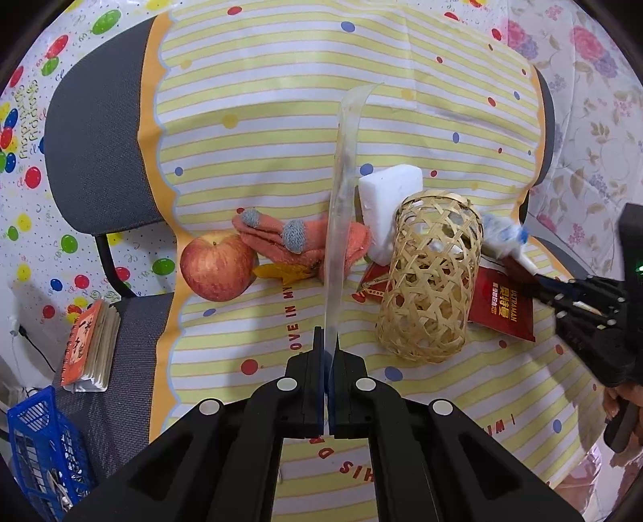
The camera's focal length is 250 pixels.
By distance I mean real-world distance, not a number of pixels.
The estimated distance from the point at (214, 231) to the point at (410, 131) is 242 mm.
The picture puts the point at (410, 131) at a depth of 229 mm.
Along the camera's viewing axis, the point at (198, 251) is 221 mm out.
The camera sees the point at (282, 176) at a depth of 229 mm.
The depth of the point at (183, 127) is 177 mm.
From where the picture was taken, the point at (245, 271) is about 240 mm away.
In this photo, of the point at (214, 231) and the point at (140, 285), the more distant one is the point at (140, 285).
